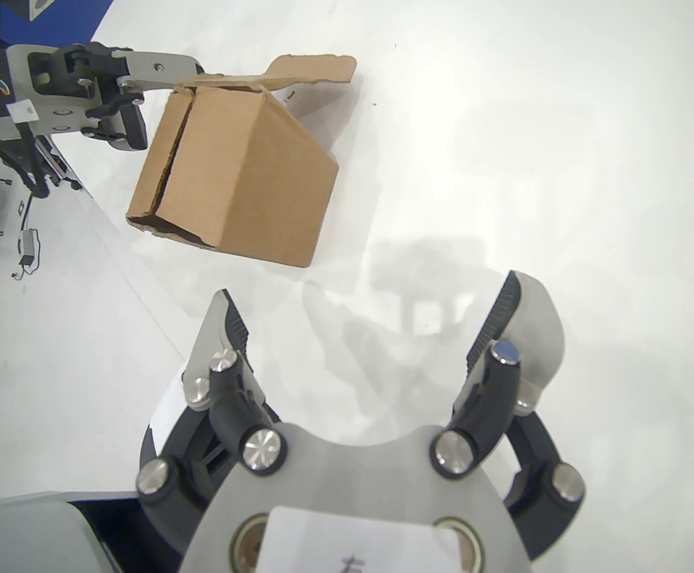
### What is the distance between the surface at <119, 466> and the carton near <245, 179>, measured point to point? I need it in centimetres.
165.9

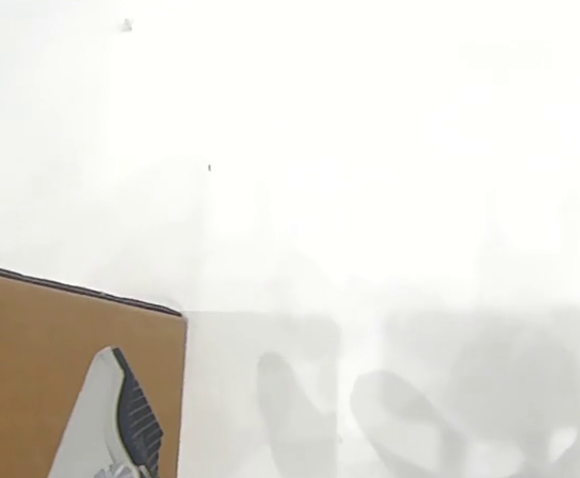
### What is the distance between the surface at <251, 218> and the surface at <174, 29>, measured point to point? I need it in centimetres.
11.9

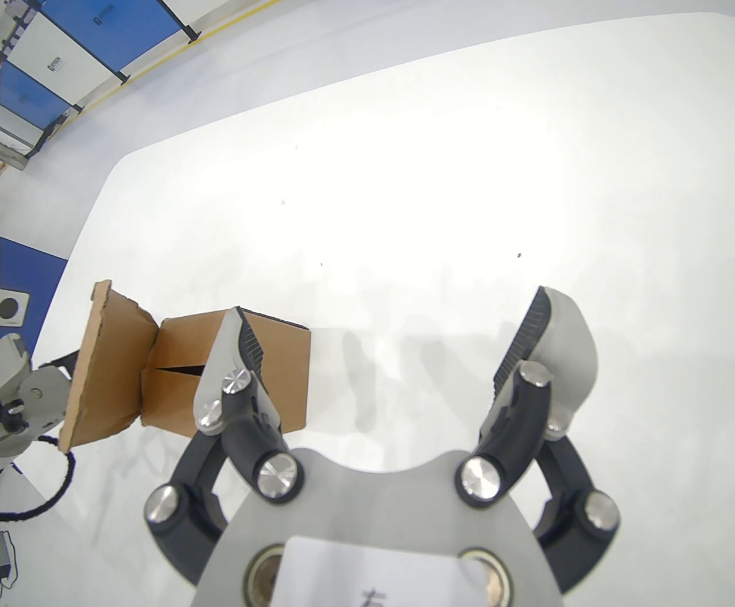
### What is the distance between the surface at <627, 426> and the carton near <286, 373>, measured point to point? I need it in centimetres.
21.7

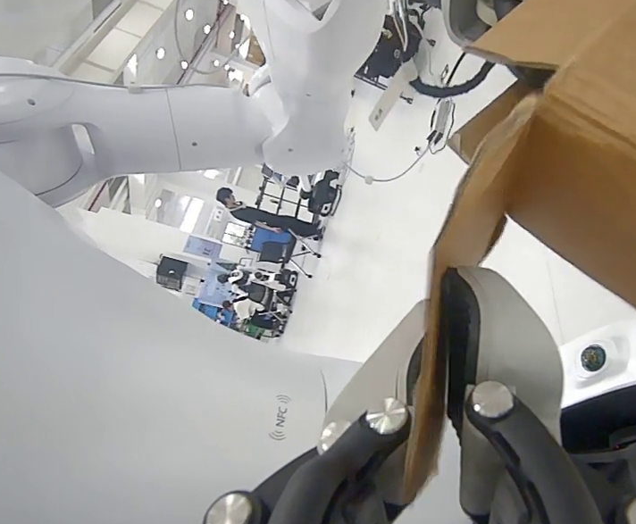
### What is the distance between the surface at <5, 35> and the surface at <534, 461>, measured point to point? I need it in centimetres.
608.0

